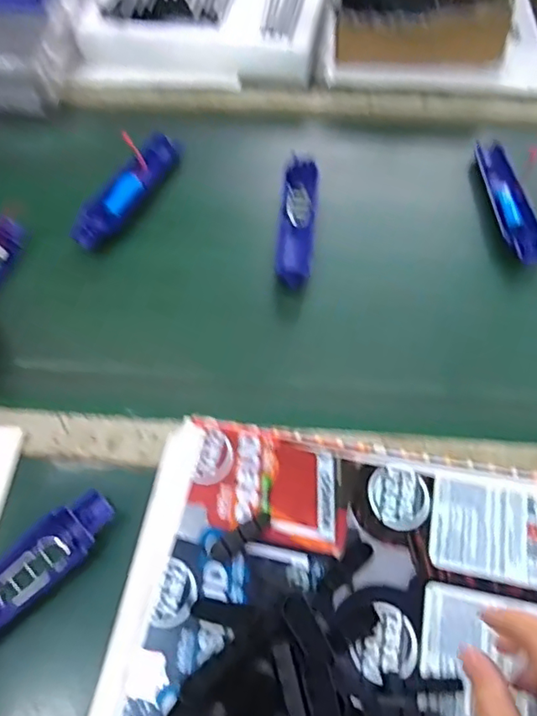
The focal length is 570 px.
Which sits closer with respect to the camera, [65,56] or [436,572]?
[436,572]

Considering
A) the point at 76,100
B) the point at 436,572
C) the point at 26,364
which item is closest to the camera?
the point at 436,572

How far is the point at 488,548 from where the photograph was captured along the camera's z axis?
387mm

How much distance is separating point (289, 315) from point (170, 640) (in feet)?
0.94

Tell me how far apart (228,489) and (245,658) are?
0.11 m

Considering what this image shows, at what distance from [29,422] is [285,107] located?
47.6cm

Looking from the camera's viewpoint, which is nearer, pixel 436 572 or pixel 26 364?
pixel 436 572

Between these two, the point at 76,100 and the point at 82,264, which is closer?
the point at 82,264

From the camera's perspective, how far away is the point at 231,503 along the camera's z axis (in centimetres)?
40.5

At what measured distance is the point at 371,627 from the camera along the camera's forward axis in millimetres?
365

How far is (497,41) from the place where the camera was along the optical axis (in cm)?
64.9

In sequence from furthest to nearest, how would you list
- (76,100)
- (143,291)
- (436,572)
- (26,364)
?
(76,100) → (143,291) → (26,364) → (436,572)

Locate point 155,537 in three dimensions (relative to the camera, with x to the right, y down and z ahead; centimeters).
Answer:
(-7.9, 12.6, 40.2)

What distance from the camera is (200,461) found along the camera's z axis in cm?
41.9

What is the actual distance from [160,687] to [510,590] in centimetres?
23.3

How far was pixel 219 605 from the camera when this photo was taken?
36.9 centimetres

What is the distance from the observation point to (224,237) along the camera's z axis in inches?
23.75

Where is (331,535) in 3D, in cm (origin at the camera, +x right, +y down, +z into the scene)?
(4.4, 12.3, 39.4)

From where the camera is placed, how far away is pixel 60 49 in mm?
678

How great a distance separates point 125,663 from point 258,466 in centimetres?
15.0

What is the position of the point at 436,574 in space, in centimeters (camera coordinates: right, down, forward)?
(11.4, 14.7, 38.3)

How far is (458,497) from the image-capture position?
405 millimetres

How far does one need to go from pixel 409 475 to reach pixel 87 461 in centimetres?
24.3
